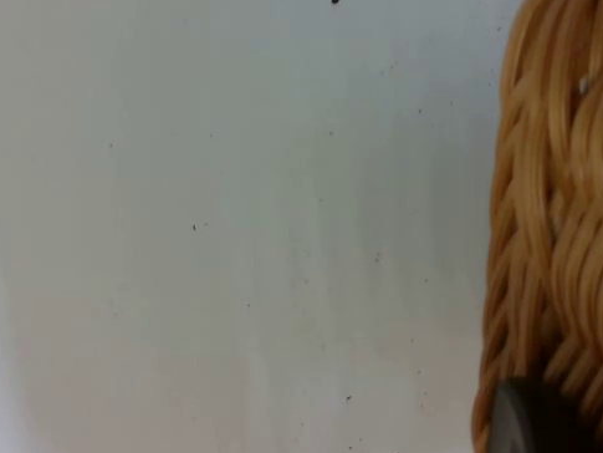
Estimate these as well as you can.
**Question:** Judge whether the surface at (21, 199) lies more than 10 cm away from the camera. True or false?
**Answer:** True

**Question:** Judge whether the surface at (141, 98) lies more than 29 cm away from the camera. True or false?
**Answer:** False

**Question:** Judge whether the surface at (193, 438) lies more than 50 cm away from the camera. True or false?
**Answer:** False

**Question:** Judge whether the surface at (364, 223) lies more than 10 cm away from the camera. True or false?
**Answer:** True

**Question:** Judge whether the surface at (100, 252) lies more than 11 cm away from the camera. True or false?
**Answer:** True

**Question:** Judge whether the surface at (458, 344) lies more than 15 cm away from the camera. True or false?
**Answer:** True

